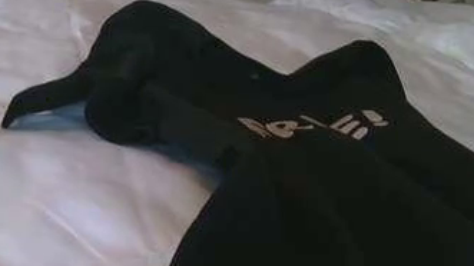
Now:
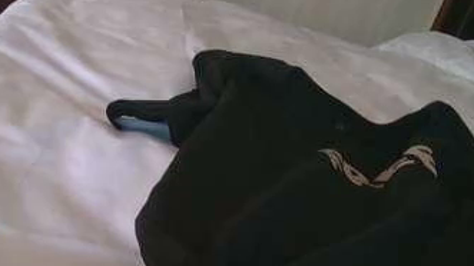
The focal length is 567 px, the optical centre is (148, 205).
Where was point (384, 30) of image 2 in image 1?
out of view
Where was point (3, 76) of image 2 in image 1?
out of view
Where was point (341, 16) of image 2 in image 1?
out of view
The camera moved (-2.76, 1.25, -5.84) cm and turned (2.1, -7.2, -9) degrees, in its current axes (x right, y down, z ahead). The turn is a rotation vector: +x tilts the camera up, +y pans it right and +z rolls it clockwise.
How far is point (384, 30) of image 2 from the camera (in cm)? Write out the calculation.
Match in image 1: out of view, so can't triangulate
Depth by eye: about 357.6 cm
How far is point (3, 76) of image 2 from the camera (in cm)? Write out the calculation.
Match in image 1: out of view, so can't triangulate
Depth by eye: about 52.8 cm
